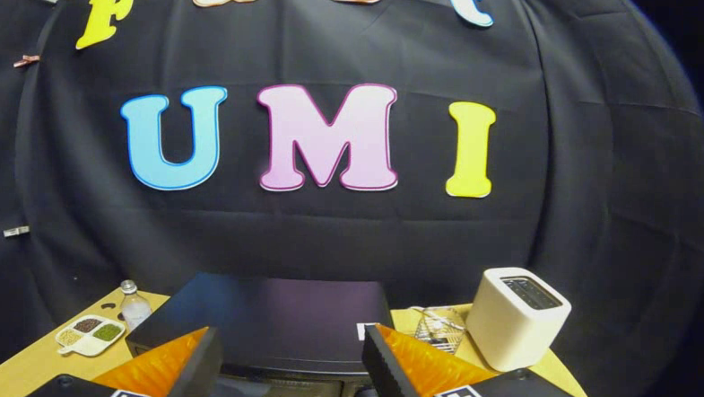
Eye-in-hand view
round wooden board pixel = not in view
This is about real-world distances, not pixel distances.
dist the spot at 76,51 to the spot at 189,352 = 1.152 meters
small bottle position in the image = 135,306
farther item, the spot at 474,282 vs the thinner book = no thinner book in this image
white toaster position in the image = 516,317
